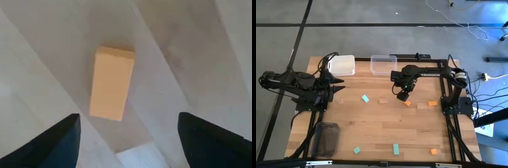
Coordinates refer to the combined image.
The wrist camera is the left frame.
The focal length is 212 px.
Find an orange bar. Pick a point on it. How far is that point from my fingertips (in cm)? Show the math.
Where the fingertips would meet: pixel (132, 124), depth ≈ 10.9 cm
Orange bar: pixel (112, 83), depth ≈ 16.8 cm
Forward = object depth - fingertip depth = 16.8 - 10.9 = 5.9 cm
Right of the fingertips ≈ -1.0 cm
Down from the fingertips ≈ -2.3 cm
Total distance = sqrt(forward^2 + right^2 + down^2) = sqrt(5.9^2 + (-1.0)^2 + (-2.3)^2) = 6.4 cm
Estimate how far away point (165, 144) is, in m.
0.21
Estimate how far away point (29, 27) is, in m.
0.17
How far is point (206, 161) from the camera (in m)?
0.08
